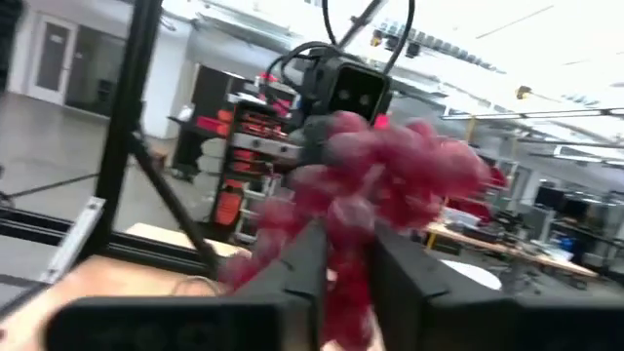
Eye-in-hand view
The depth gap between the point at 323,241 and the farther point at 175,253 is 53.7 cm.
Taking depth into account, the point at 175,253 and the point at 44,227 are 23.4 cm apart.
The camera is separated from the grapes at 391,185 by 11.8 cm.
